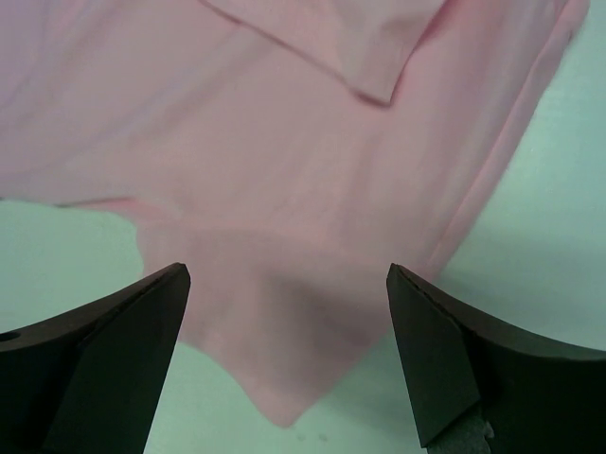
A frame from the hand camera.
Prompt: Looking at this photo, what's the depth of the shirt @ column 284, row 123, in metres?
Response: 0.209

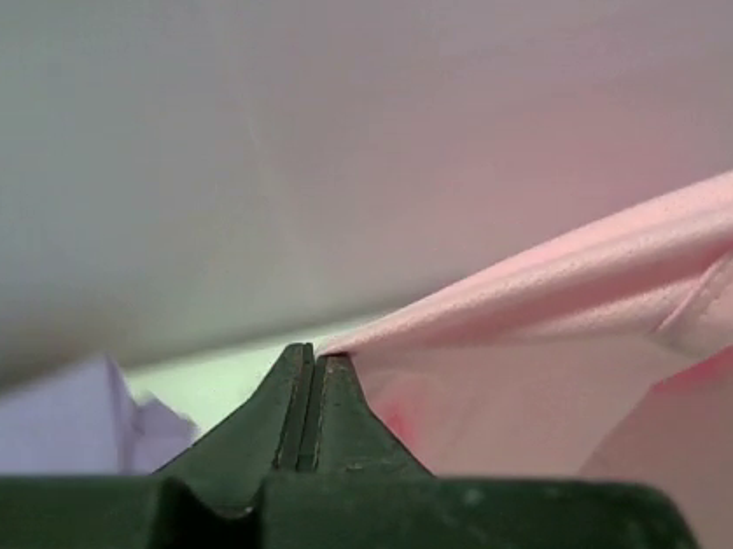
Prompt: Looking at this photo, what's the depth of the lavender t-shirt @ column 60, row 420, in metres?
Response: 0.474

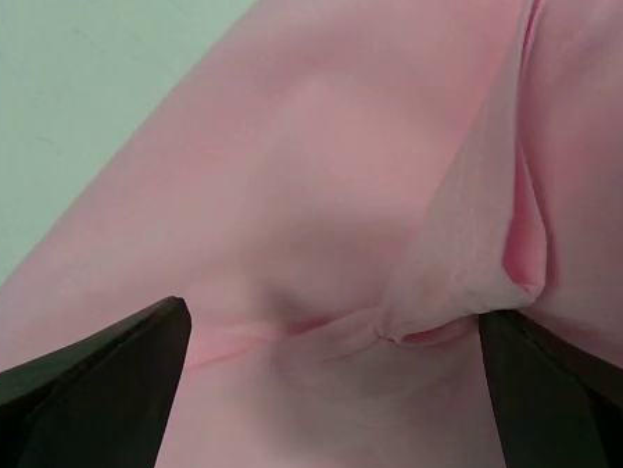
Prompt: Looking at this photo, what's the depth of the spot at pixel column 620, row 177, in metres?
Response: 0.134

